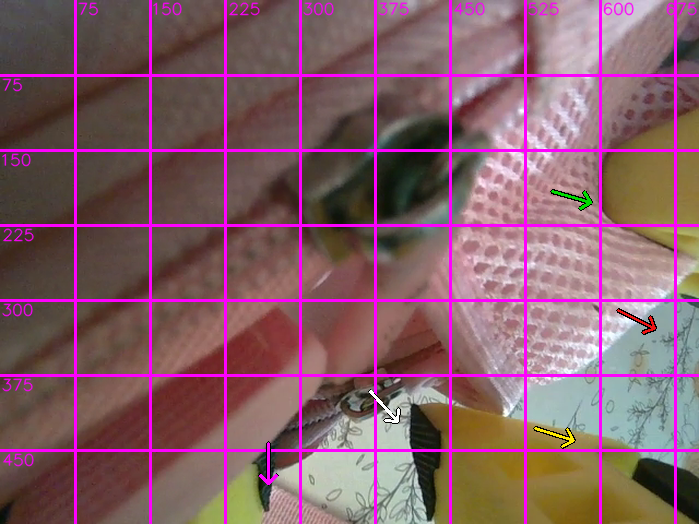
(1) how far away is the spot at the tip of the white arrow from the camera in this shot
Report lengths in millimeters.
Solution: I'd estimate 140 mm.
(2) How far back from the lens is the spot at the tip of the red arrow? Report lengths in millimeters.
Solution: Depth: 220 mm.
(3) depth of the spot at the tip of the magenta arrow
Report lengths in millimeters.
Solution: Around 86 mm.
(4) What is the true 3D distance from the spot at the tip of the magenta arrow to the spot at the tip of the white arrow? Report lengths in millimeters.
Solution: Close to 63 mm.
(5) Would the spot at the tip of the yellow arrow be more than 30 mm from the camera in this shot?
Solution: yes
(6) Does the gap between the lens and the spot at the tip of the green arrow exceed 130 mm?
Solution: no
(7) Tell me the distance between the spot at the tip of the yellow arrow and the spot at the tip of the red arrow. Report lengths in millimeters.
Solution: Around 192 mm.
